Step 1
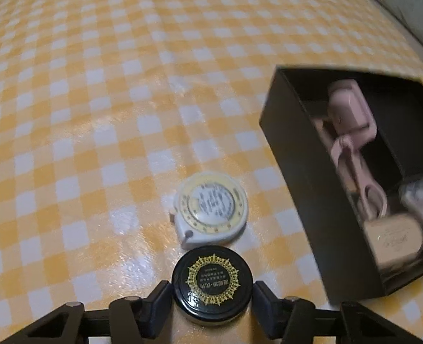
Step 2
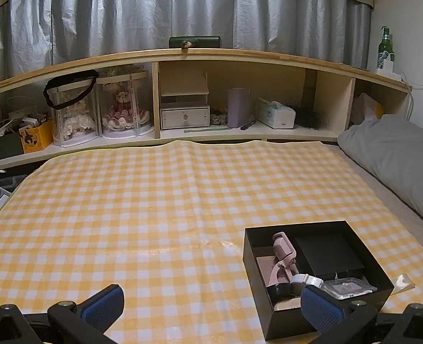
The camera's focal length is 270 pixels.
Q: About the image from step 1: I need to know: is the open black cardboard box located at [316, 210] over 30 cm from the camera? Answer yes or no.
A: no
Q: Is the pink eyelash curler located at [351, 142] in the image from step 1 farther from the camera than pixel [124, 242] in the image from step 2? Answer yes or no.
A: no
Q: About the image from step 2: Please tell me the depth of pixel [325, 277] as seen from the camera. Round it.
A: 36 cm
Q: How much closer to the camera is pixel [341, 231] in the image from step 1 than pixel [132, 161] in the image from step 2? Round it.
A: 58 cm
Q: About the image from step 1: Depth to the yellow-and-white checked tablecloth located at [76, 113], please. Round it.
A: 22 cm
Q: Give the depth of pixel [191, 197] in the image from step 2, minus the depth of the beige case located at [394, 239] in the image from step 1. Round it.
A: 45 cm
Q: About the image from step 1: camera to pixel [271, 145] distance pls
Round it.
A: 23 cm
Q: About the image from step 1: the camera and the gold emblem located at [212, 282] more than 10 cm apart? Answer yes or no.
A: yes
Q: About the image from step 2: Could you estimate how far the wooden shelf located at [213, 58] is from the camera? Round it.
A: 75 cm
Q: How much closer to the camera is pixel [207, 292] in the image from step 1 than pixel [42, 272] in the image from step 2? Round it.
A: 23 cm
